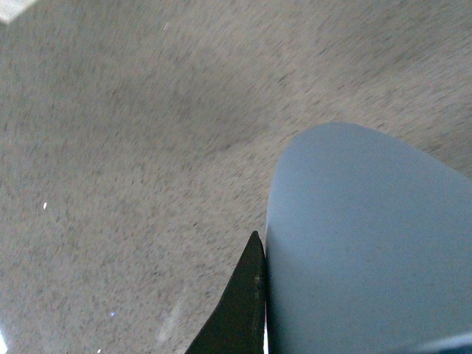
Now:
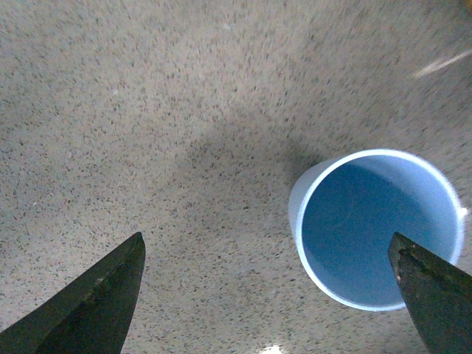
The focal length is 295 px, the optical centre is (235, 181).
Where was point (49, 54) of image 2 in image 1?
out of view
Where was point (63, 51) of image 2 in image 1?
out of view
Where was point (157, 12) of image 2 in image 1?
out of view
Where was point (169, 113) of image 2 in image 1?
out of view
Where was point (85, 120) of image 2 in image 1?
out of view
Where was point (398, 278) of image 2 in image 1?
on the gripper
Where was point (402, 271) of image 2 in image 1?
on the gripper
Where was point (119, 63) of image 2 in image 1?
out of view
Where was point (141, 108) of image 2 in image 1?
out of view
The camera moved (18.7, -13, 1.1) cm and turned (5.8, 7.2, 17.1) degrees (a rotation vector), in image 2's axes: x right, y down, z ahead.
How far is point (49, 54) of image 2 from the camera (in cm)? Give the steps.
Match in image 1: out of view, so can't triangulate
Depth by eye ≈ 25.9 cm
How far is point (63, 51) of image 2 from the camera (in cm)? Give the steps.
Match in image 1: out of view, so can't triangulate
Depth by eye ≈ 25.8 cm
